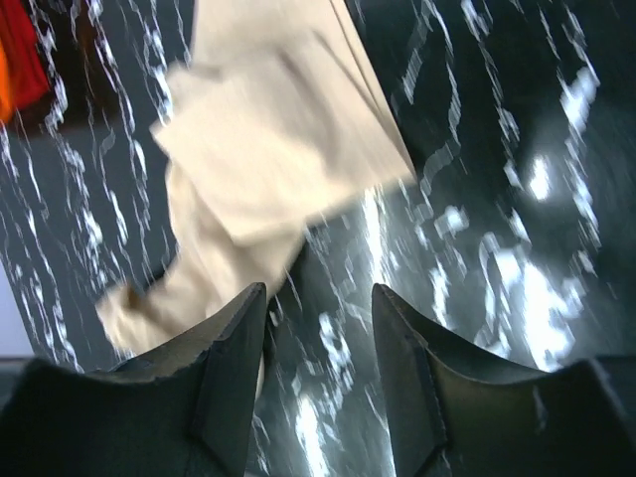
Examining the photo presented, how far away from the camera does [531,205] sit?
0.819 feet

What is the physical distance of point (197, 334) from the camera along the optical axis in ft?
0.316

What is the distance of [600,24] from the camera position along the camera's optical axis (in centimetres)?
21.0

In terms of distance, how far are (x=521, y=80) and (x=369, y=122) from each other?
9.6 centimetres

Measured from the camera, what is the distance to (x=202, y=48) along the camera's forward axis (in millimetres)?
293

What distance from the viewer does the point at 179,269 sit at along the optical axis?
0.362 metres

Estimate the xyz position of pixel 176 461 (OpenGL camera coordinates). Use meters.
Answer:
(-0.025, -0.038, -0.067)

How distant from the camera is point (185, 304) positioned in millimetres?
357

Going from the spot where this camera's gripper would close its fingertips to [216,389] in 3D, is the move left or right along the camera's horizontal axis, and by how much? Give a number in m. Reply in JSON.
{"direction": "left", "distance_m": 0.021}

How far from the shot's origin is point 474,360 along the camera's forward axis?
0.078 metres

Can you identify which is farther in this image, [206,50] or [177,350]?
[206,50]

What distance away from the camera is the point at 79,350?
0.546 meters

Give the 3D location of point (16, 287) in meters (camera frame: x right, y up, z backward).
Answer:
(-0.458, -0.067, -0.576)

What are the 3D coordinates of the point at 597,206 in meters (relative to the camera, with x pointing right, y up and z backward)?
(0.168, 0.022, -0.234)

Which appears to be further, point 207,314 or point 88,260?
point 88,260

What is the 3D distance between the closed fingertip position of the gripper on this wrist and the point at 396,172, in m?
0.146

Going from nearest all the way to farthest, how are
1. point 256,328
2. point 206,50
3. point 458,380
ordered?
point 458,380 → point 256,328 → point 206,50

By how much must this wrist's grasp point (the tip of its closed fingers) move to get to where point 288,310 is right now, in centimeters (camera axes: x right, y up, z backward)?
(-2.9, -4.3, -21.1)

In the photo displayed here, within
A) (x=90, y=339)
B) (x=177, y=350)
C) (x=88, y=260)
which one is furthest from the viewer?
(x=90, y=339)

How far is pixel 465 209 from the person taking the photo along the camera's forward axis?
268 mm

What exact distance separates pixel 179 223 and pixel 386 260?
20.7 cm

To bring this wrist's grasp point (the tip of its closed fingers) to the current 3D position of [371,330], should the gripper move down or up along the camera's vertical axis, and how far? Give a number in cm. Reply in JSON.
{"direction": "down", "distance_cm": 5.4}

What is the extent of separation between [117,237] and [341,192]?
296 mm

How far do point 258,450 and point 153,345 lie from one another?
181 mm

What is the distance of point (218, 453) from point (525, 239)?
9.42 inches

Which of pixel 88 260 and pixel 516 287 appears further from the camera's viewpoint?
pixel 88 260

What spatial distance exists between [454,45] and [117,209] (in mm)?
368
